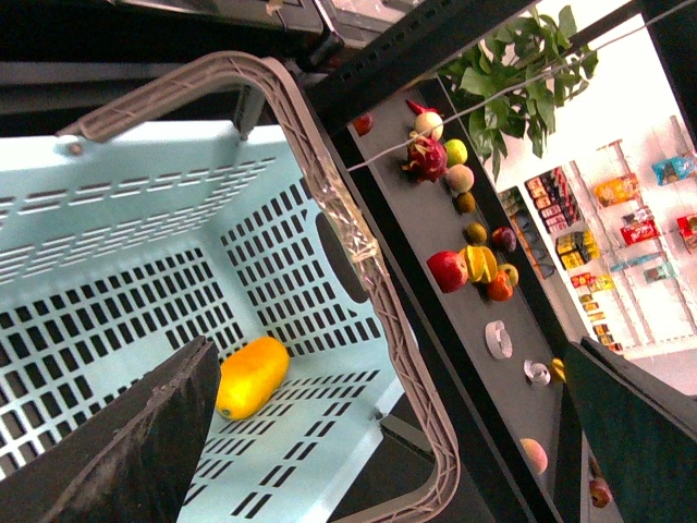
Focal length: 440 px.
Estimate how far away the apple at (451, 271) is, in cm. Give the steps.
Real size ≈ 9.1 cm
Opposite edges: (441, 251), (459, 287)
Apparent size = sqrt((459 - 441)^2 + (287 - 251)^2) = 40 px
Distance from the camera = focal length * real size / apparent size = 440 * 9.1 / 40 = 100.1 cm
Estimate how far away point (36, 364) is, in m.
0.366
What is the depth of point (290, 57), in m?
0.676
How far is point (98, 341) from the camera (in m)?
0.408
